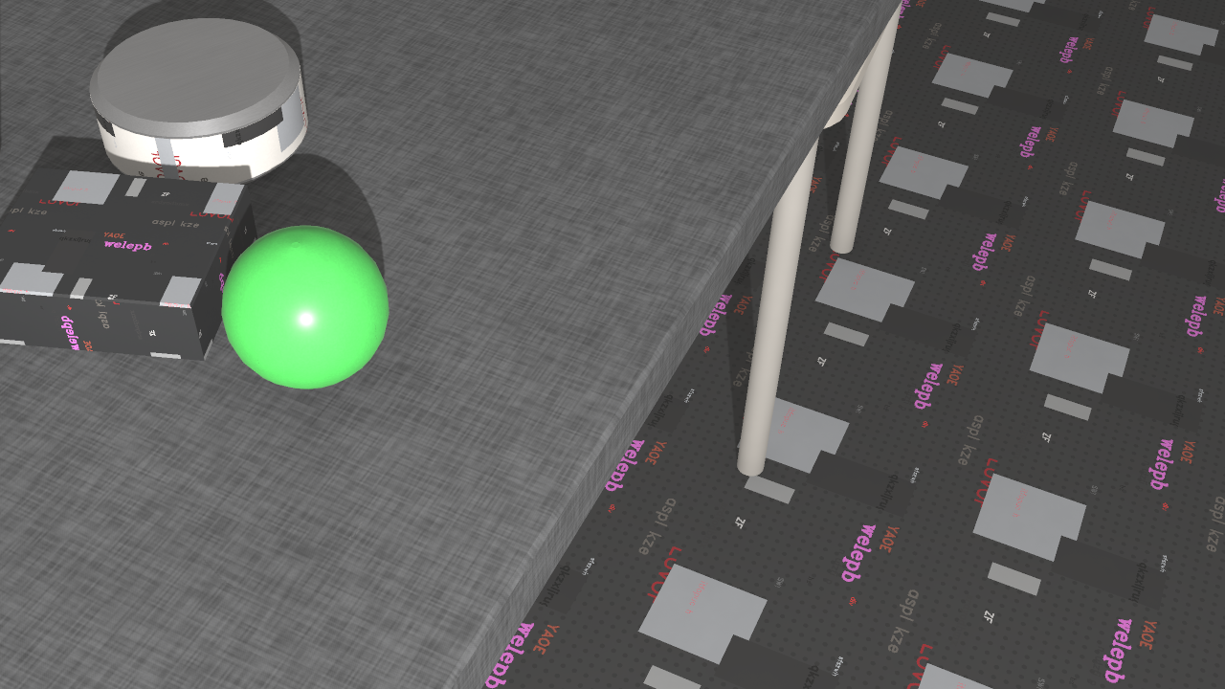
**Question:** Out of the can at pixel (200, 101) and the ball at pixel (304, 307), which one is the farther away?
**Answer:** the can

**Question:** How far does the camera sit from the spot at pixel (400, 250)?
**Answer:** 54.5 centimeters

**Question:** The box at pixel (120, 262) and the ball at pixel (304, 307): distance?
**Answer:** 8.8 centimeters

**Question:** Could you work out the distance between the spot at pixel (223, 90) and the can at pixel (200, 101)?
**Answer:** 1.1 centimeters

